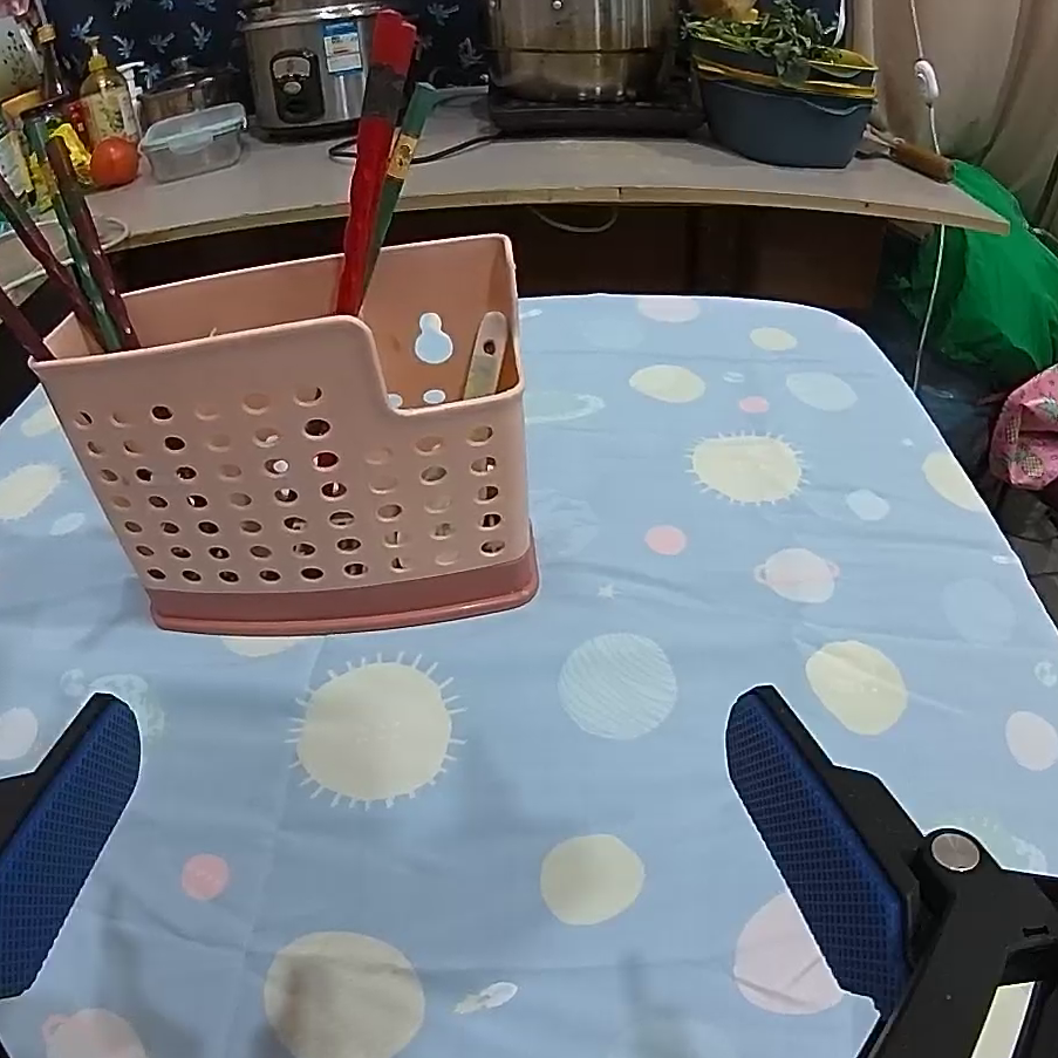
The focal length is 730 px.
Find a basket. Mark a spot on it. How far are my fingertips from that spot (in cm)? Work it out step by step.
Where the fingertips would meet: at (439, 699), depth: about 12.9 cm
Basket: at (288, 465), depth: about 26.5 cm
Ahead = object depth - fingertip depth = 26.5 - 12.9 = 13.6 cm
Right of the fingertips: about -5.4 cm
Down from the fingertips: about -4.9 cm
Straight-line distance = sqrt(ahead^2 + right^2 + down^2) = sqrt(13.6^2 + (-5.4)^2 + (-4.9)^2) = 15.4 cm
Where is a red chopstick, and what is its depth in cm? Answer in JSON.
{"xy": [393, 47], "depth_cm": 21.7}
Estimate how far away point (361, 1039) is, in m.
0.184
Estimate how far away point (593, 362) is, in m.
0.463
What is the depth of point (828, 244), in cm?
78.3
